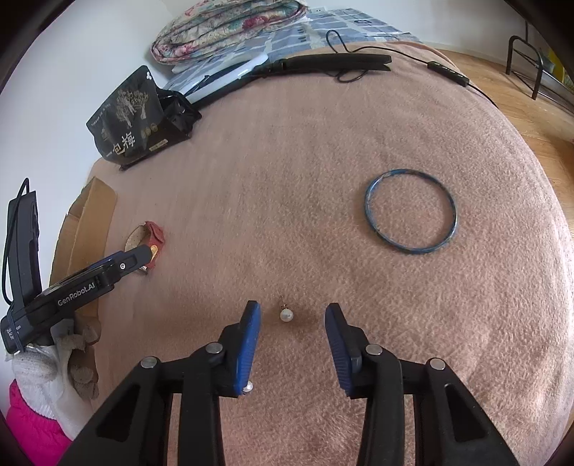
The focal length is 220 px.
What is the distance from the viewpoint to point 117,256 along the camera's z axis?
5.92 inches

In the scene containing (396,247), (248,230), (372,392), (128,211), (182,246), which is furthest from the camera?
(128,211)

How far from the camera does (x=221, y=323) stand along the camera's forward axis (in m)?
0.152

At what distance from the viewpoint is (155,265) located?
0.201 meters

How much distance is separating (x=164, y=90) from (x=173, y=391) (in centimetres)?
35.9

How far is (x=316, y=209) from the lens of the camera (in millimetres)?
162

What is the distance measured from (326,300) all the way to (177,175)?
0.244 m

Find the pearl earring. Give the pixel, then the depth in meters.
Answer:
[286,314], 0.138 meters

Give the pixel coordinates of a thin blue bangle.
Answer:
(410, 212)

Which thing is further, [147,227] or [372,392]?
[147,227]

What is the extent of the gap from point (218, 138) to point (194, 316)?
220 millimetres

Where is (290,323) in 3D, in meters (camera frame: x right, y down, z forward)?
(0.002, 0.048, 0.137)

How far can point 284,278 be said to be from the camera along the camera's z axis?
0.491 feet

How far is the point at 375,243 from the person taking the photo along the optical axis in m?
0.138

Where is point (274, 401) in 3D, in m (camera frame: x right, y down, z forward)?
(-0.009, 0.100, 0.120)

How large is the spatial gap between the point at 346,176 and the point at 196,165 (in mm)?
185

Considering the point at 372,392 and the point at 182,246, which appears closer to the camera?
the point at 372,392

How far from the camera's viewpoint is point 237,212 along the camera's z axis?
0.187 m

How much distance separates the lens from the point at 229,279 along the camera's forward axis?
0.538ft
